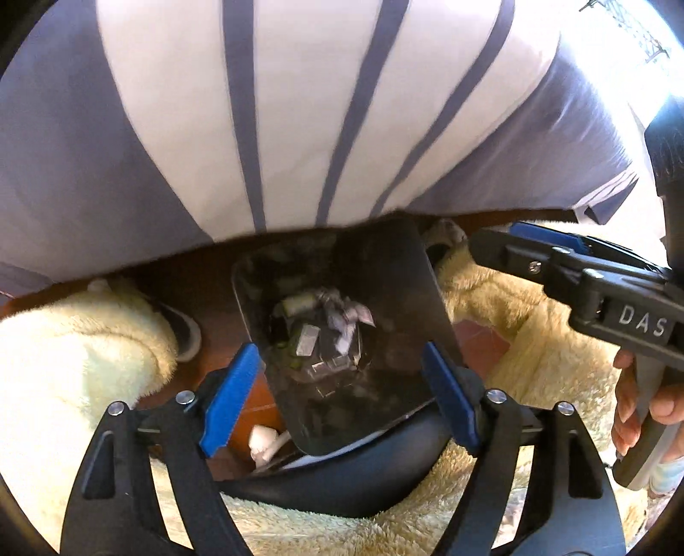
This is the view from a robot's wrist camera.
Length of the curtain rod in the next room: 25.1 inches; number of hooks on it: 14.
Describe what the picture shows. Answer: Black gripper jaws with blue pads are held over a dark bin with scraps inside, surrounded by fluffy cream fabric and a grey-and-white striped cushion-like item, with a hand on a device marked DAS at the right.
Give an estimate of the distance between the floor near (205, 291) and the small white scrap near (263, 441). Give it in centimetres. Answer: 27.0 cm
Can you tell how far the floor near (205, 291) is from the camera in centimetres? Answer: 40.8 cm
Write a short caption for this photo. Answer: A gripper reaches toward a dark bin holding a few bits of litter.
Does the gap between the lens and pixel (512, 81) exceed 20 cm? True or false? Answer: false
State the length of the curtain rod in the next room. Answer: 25.1 inches
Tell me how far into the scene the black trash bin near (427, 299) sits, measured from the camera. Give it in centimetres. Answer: 28.6 cm
